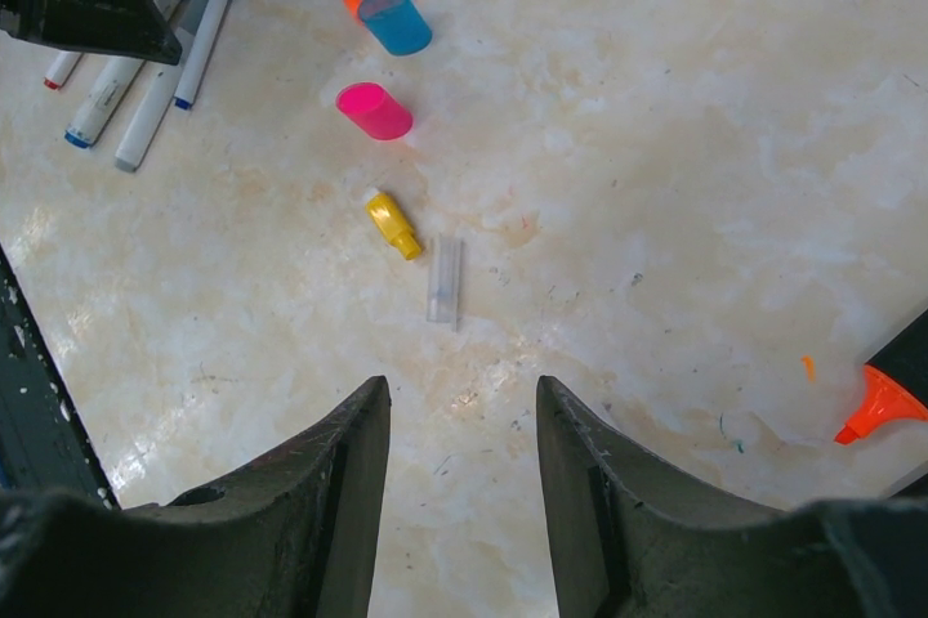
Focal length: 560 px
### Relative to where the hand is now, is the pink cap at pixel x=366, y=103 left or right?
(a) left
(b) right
a

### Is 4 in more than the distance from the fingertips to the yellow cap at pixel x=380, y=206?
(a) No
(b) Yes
a

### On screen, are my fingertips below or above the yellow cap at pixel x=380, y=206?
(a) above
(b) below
b

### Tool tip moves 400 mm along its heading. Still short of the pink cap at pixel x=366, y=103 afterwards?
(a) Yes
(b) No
b

